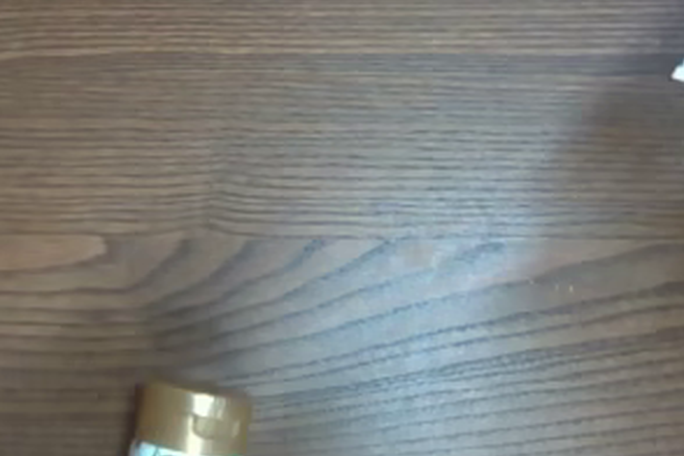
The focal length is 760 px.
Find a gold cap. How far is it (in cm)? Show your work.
Position in the image: (194, 415)
Edge pixels: (138, 411), (248, 426)
Size in pixels = √((248 − 138)² + (426 − 411)²) = 111 px
Physical size ≈ 4.6 cm
Depth = focal length × physical size ÷ size in pixels = 760 × 4.6 ÷ 111 = 31.5 cm
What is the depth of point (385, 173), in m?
0.36
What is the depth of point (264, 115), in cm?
35.8
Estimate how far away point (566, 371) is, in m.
0.35
